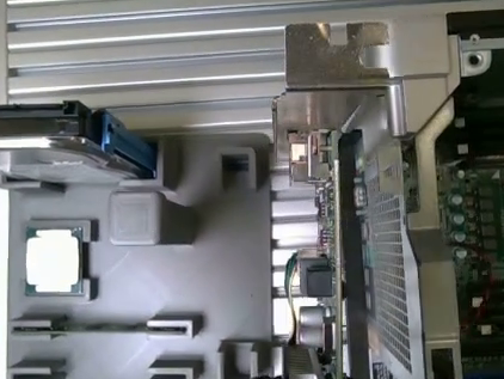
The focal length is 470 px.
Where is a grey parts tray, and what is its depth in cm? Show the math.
Pixel: (178, 270)
Endpoints: (10, 262), (270, 262)
Size in pixels = 270 - 10 = 260 px
Real size ≈ 21.6 cm
Distance = focal length * real size / size in pixels = 470 * 21.6 / 260 = 39.0 cm
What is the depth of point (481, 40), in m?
0.223
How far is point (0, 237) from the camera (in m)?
0.396
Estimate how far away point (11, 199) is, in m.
0.393
